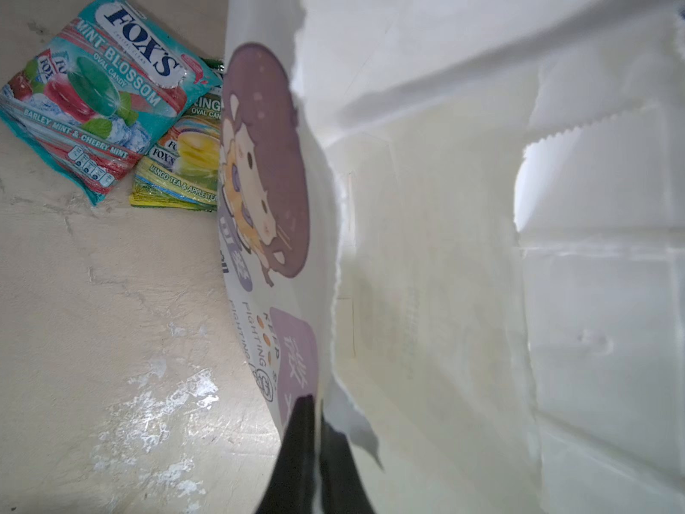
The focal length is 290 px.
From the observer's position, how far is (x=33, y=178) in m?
0.236

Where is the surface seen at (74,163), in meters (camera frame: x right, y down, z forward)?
(-0.237, -0.077, 0.228)

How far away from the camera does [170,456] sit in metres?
0.266

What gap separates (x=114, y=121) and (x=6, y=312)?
0.605 feet

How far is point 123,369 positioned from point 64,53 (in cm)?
27.4

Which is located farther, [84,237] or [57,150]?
[84,237]

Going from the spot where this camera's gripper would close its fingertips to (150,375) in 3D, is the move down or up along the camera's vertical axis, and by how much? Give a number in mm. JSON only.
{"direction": "down", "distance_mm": 59}

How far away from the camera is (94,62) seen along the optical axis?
0.762ft

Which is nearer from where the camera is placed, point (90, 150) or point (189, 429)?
point (90, 150)

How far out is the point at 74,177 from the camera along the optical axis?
230 millimetres

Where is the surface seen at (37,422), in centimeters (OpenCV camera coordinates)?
(-26.7, 13.6, 22.8)

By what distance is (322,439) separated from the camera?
0.246 feet

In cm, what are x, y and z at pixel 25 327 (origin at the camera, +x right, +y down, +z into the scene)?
(-28.2, 5.9, 22.8)

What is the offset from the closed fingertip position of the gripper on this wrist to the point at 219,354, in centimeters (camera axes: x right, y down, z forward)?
(-11.8, 4.6, 19.4)

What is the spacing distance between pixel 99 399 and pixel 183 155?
0.228 metres

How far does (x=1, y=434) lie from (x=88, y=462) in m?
0.072

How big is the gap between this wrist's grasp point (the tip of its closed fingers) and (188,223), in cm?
25.7

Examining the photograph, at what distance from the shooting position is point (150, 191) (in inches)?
10.22

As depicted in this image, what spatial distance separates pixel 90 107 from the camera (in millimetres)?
234

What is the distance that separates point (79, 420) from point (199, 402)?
10.2cm

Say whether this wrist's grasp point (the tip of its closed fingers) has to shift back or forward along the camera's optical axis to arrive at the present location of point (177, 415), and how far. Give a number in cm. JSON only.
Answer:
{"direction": "forward", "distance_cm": 17.6}

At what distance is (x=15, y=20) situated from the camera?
0.780ft

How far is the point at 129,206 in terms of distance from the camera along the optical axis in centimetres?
26.5

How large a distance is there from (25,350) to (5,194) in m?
0.133
